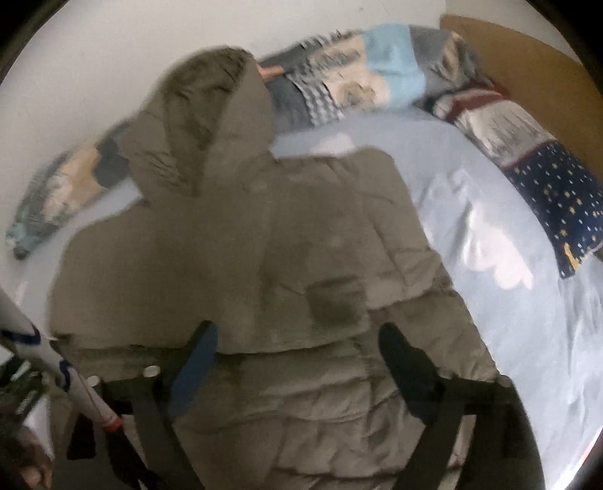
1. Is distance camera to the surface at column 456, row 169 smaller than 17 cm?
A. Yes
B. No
B
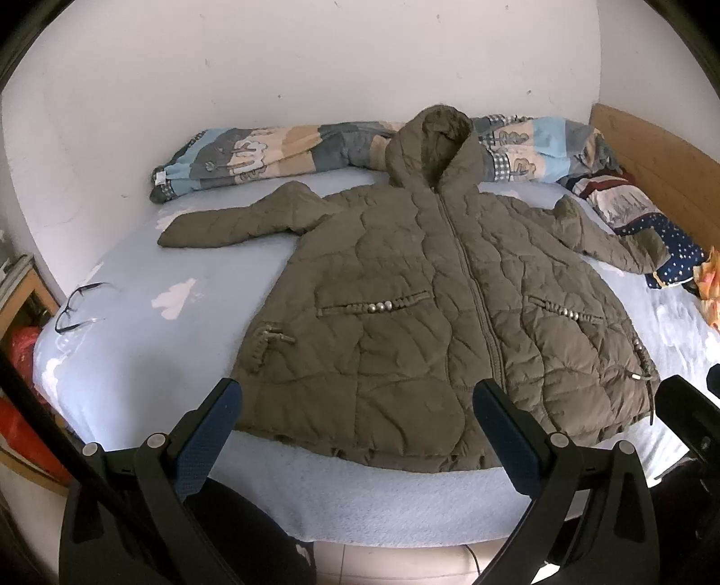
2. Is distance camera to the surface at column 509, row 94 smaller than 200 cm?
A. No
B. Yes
B
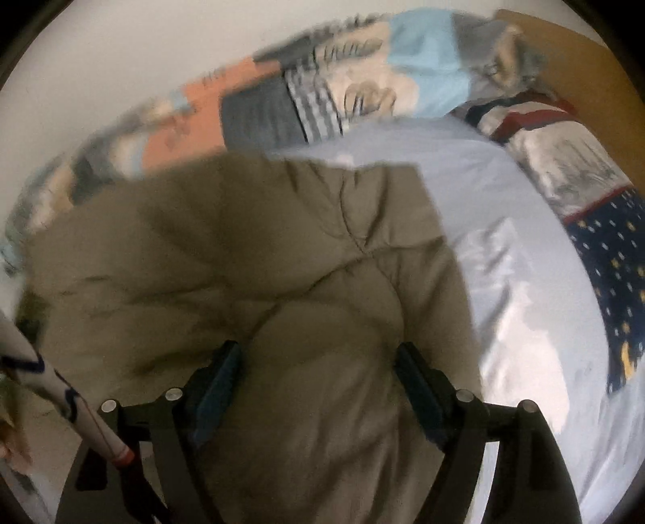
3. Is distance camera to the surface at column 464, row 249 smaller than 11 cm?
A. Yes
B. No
B
